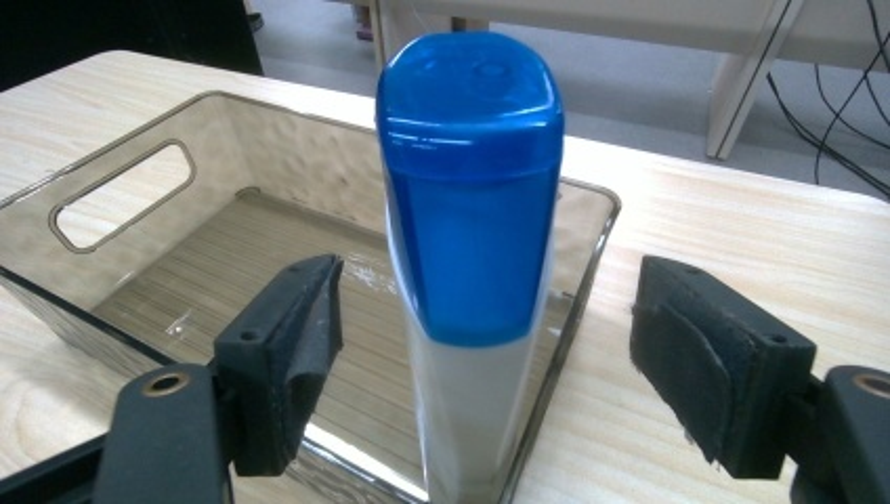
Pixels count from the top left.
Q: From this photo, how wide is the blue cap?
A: approx. 27 mm
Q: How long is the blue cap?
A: approx. 61 mm
